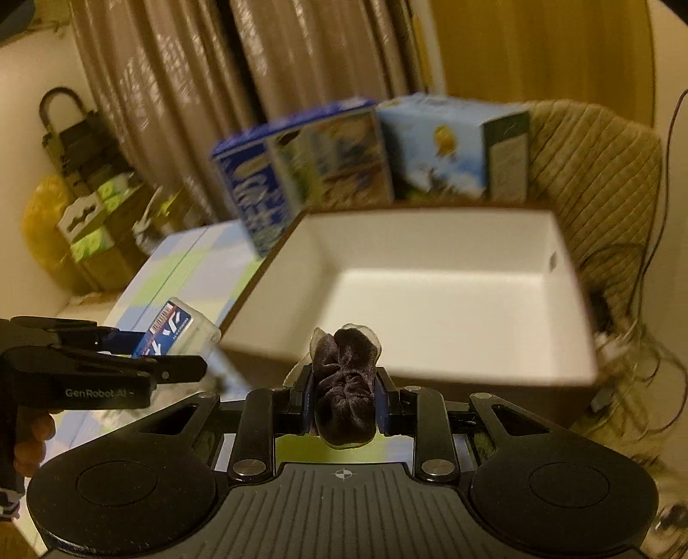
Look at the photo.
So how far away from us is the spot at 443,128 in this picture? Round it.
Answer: 41 centimetres.
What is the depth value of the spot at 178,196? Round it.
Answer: 119 centimetres.
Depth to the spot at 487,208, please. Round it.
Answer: 36 centimetres.
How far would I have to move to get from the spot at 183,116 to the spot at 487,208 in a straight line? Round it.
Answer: 172 centimetres.
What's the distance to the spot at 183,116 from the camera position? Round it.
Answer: 140 centimetres.
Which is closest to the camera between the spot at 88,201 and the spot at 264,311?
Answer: The spot at 264,311.
